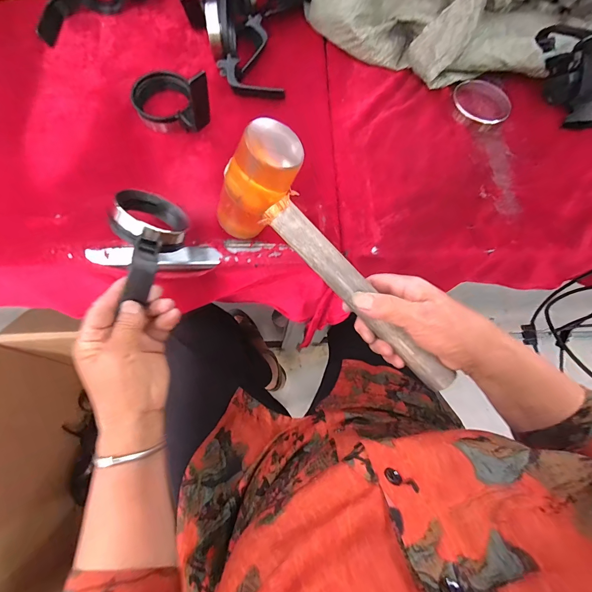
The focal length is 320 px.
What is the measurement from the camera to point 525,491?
0.20m

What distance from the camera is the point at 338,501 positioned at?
217 mm

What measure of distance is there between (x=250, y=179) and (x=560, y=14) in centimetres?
54.7

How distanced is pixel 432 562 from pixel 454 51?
0.50 meters

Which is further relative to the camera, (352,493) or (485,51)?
(485,51)

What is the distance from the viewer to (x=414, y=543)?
0.18 m

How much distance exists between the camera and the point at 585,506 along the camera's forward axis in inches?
7.08

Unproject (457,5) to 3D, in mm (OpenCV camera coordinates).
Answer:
(179, -322, 375)

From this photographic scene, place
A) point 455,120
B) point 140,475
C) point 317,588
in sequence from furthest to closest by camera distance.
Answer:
point 455,120 > point 140,475 > point 317,588

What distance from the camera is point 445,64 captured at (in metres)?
0.39

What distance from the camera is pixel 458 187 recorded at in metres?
0.37

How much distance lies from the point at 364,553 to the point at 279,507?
68 millimetres

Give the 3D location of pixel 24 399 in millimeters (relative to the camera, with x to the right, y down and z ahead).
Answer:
(-611, 233, 676)

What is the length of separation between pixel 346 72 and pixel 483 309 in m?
1.00

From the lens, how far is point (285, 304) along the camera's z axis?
45.0 centimetres

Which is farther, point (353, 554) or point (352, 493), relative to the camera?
point (352, 493)

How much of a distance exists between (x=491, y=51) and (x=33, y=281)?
24.32 inches

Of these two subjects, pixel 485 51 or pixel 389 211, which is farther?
pixel 485 51

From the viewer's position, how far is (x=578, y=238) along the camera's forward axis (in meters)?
0.35

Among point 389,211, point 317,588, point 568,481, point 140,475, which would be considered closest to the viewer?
point 317,588

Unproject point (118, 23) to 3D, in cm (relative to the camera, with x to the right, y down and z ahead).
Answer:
(-24.4, -37.2, 43.9)

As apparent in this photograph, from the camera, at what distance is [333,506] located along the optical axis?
21.6 centimetres

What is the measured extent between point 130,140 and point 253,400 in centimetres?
36.1
